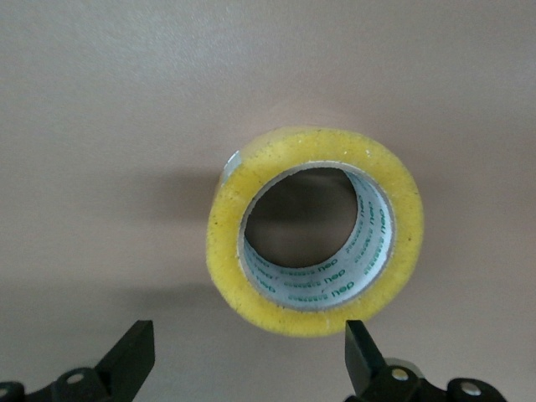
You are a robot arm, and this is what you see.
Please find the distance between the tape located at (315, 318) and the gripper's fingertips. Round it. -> 3 cm
